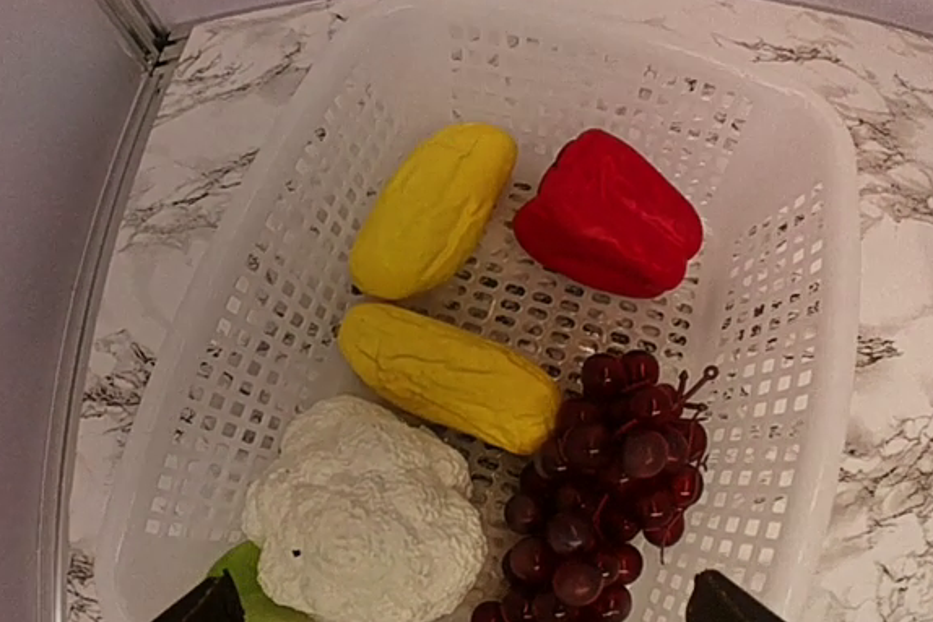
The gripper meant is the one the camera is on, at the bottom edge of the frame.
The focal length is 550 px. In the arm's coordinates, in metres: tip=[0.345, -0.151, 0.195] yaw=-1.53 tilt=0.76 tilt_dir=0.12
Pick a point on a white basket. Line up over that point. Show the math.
White basket: at (756, 150)
Where the gripper would land: (489, 554)
Error right in the image ≈ 0.151 m
Error up in the image ≈ 0.189 m
Image right, in the arm's axes = (cos(yaw), sin(yaw)) = (cos(-1.53), sin(-1.53)) = (0.041, -0.999)
Image up, in the arm's axes = (-sin(yaw), cos(yaw)) = (0.999, 0.041)
Move = error right · image right + error up · image up = 0.151 · (0.041, -0.999) + 0.189 · (0.999, 0.041) = (0.195, -0.143) m
Target = tip + move = (0.345, -0.151) + (0.195, -0.143) = (0.540, -0.294) m
Distance to move = √(0.195² + (-0.143)²) = 0.242 m
Lined up before the move (within 0.02 m)? 0.242 ≥ 0.02, so no
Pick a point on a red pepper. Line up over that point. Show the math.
Red pepper: at (607, 223)
Where the gripper would land: (489, 554)
Error right in the image ≈ 0.061 m
Error up in the image ≈ 0.147 m
Image right, in the arm's axes = (cos(yaw), sin(yaw)) = (cos(-1.53), sin(-1.53)) = (0.041, -0.999)
Image up, in the arm's axes = (-sin(yaw), cos(yaw)) = (0.999, 0.041)
Move = error right · image right + error up · image up = 0.061 · (0.041, -0.999) + 0.147 · (0.999, 0.041) = (0.149, -0.055) m
Target = tip + move = (0.345, -0.151) + (0.149, -0.055) = (0.494, -0.206) m
Distance to move = √(0.149² + (-0.055)²) = 0.159 m
Lined up before the move (within 0.02 m)? 0.159 ≥ 0.02, so no
